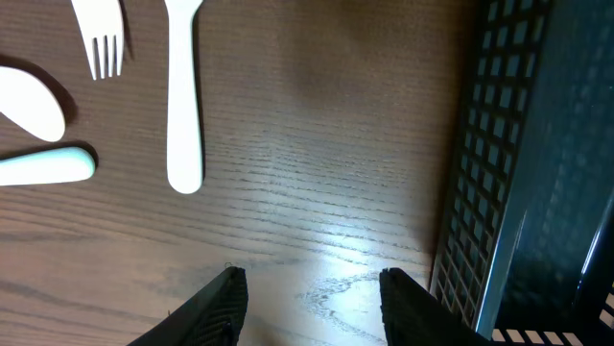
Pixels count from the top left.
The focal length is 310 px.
### Must the end effector translate rightward to align with the white handle seen at (64,164)?
no

### What distance along the pointing axis separates the jaws from the white handle seen at (64,164)?
approximately 10.7 cm

### How far does the arm still need to advance before the fingertips are even with the fork seen at (94,28)?
approximately 11.9 cm

### Left or right: where is the fork seen at (94,28) relative to the jaws?
left

### Along the tool's up/down axis, how far is the fork seen at (94,28) from the gripper's pointing line?
up 6.9 cm

